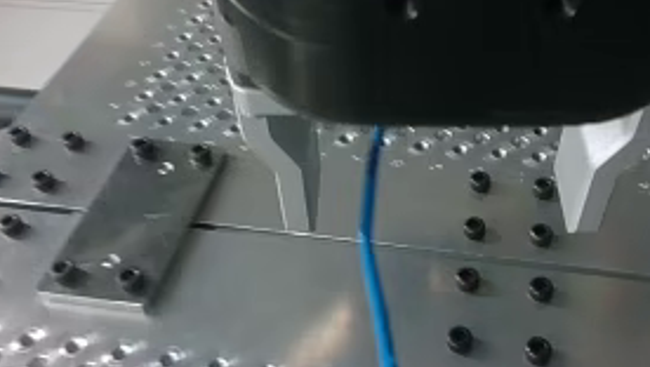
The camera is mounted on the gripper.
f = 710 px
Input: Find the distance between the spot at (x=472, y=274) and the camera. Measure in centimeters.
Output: 30 cm
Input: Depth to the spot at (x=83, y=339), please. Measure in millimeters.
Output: 299 mm
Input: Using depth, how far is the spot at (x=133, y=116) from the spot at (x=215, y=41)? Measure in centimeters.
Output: 8 cm
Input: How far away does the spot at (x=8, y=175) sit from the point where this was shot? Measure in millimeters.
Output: 374 mm
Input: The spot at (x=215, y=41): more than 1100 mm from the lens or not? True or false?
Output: false
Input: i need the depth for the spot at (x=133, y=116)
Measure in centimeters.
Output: 40 cm
